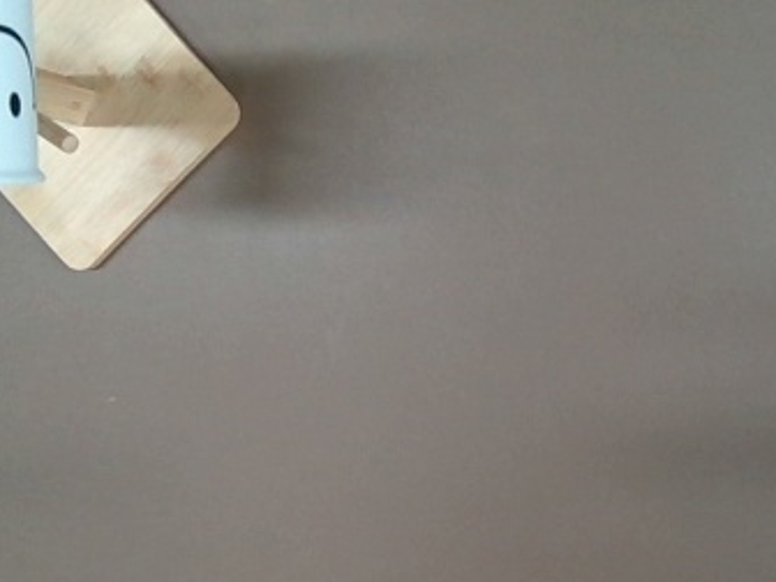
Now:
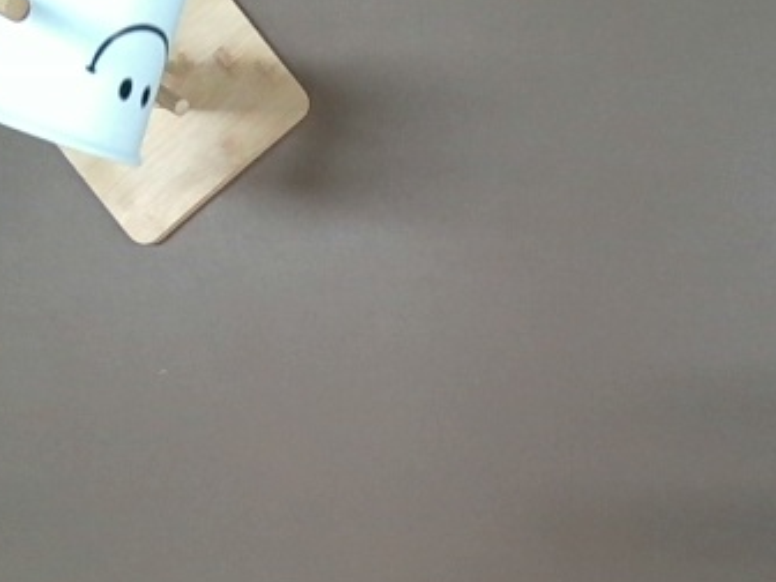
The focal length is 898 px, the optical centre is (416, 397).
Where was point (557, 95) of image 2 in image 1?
[504, 88]
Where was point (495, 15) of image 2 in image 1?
[432, 3]
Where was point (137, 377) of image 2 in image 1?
[85, 408]
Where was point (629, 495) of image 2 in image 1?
[602, 511]
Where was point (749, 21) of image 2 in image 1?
out of view
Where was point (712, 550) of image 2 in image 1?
[693, 566]
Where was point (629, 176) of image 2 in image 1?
[586, 172]
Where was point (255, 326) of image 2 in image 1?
[201, 350]
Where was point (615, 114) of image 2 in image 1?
[567, 105]
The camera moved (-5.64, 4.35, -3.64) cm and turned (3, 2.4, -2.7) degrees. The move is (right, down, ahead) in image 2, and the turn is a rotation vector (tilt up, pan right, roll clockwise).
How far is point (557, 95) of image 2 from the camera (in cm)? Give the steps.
In image 1: (504, 88)
Lens distortion: small
Without the rotation = (504, 88) rotated by (-3, -2.4, 2.7) degrees = (478, 144)
Disparity in x = 478 - 557 = -79 px
Pixels from centre = 478 - 416 = 62 px
Depth = (focal length * move right - pixels from centre * move ahead) / disparity = (898 * (-5.64) - 62 * (-3.64)) / (-79) = (-5064.72 - (-225.68)) / (-79) = -4839.04 / (-79) = 61.3 cm
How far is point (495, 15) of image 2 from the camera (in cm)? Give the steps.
In image 1: (432, 3)
Lens distortion: small
Without the rotation = (432, 3) rotated by (-3, -2.4, 2.7) degrees = (412, 58)
Disparity in x = 412 - 495 = -83 px
Pixels from centre = 412 - 416 = -4 px
Depth = (focal length * move right - pixels from centre * move ahead) / disparity = (898 * (-5.64) - (-4) * (-3.64)) / (-83) = (-5064.72 - 14.56) / (-83) = -5079.28 / (-83) = 61.2 cm
